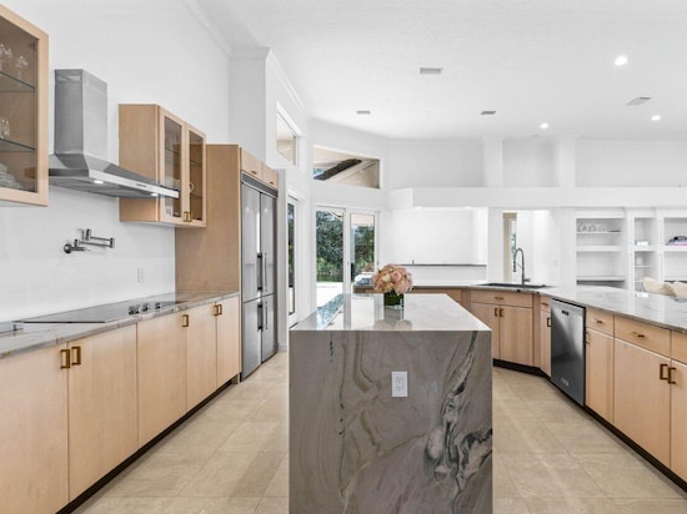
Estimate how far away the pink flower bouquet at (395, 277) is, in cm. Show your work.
Endpoints: (372, 279), (412, 279)
Physical size ≈ 24.0 cm
Apparent size = 412 − 372 = 40 px
Focal length ≈ 490 px
Depth = focal length × physical size ÷ apparent size = 490 × 24.0 ÷ 40 = 294.0 cm
